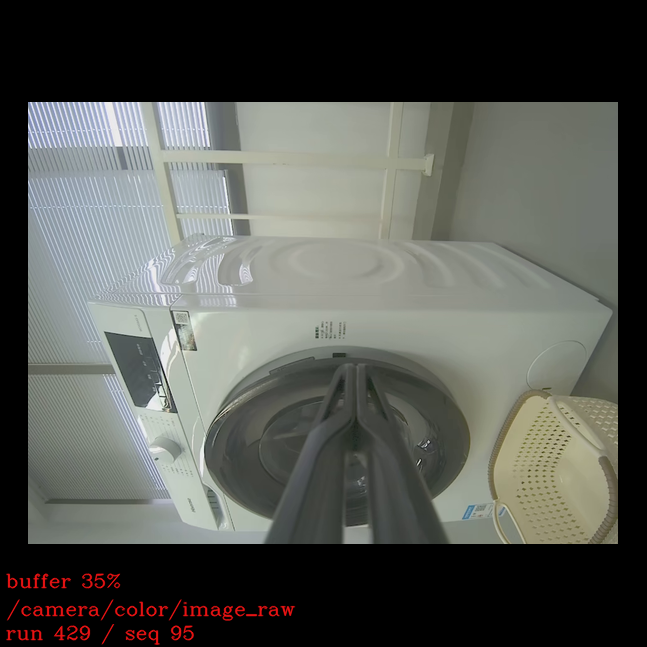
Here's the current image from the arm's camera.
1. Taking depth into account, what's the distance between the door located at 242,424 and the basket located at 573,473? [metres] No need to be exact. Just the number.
0.6
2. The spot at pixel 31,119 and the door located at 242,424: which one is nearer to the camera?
door located at 242,424
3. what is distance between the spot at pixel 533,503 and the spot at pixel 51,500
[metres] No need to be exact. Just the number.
3.2
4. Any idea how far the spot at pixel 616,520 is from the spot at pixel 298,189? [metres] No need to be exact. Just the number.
1.3
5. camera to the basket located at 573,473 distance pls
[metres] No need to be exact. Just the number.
0.5
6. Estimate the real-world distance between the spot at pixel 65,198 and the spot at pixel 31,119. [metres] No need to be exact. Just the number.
0.3
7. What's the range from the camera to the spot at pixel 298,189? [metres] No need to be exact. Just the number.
1.3
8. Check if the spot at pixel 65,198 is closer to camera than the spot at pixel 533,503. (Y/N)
N.
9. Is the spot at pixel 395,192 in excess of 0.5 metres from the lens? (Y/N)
Y.
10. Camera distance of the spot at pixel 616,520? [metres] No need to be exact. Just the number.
0.3
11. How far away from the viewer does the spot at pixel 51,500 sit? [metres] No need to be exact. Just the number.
2.3
